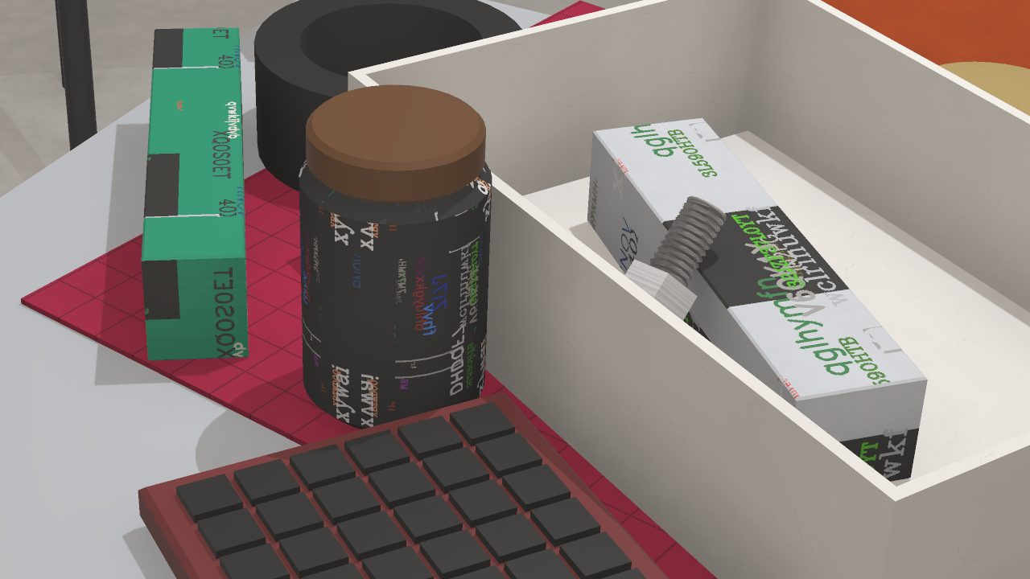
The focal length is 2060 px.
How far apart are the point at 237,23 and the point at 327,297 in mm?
1980

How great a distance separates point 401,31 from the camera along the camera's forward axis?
0.89m

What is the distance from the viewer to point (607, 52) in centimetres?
82.6

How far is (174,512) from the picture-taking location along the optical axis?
0.64m

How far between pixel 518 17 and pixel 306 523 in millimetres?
425

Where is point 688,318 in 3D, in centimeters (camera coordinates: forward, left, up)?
(72.9, -6.1, -1.0)

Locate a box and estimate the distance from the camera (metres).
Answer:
[195, 199], 0.745 metres

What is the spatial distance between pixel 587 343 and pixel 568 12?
36.2 cm

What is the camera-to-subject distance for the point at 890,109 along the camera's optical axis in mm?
812

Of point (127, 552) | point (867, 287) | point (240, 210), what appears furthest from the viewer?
point (867, 287)

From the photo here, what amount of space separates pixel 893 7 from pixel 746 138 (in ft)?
4.05

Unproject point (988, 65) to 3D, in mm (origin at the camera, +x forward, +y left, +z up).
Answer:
(884, -203, 96)

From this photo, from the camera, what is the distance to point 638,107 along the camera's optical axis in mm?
850

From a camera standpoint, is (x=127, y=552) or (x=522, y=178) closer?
(x=127, y=552)

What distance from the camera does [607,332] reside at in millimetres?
658

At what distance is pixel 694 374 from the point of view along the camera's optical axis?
622mm

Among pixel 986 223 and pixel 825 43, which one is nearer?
pixel 986 223

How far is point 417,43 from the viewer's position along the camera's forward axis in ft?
2.93
